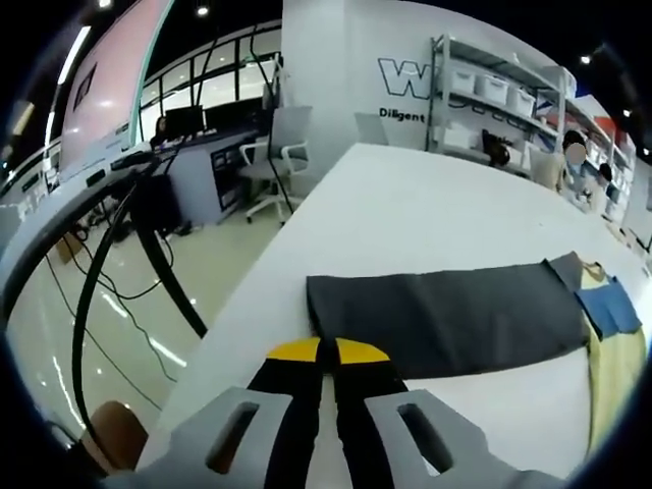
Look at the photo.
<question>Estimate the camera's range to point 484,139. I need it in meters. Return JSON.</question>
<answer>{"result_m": 1.645}</answer>
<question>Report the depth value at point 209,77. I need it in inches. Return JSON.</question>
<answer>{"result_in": 93.7}</answer>
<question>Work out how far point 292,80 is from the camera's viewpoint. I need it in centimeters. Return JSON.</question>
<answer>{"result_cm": 179.0}</answer>
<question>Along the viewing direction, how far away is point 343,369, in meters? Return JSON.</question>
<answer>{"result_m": 0.074}</answer>
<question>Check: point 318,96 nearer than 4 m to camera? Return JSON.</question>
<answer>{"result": true}</answer>
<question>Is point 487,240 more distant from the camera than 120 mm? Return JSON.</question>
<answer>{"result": true}</answer>
